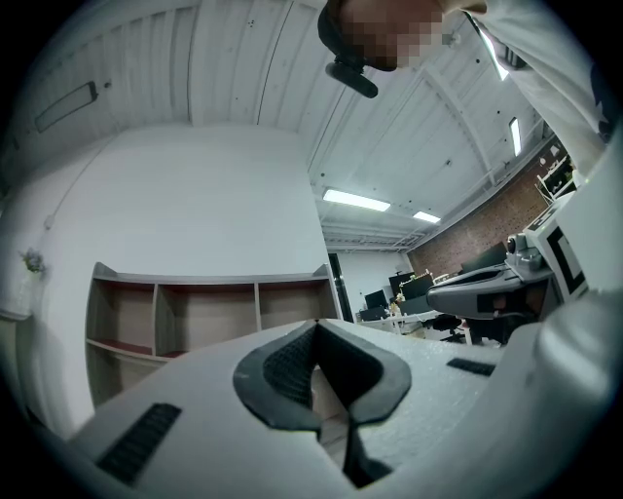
Prompt: I want the one farther from the camera, the spot at pixel (324,307) or the spot at pixel (322,176).
A) the spot at pixel (322,176)
B) the spot at pixel (324,307)
Response: A

Prompt: For the spot at pixel (237,172) and the spot at pixel (403,295), which is farther from the camera?
A) the spot at pixel (403,295)
B) the spot at pixel (237,172)
Response: A

Prompt: What is the distance between the camera and the spot at pixel (359,302)?
A) 9.81 m
B) 2.37 m
C) 6.11 m
D) 3.81 m
Response: D

Prompt: Determine the distance from the spot at pixel (324,307) to the spot at pixel (237,172).
A) 0.30 m
B) 0.63 m
C) 0.44 m
D) 0.92 m
Response: D

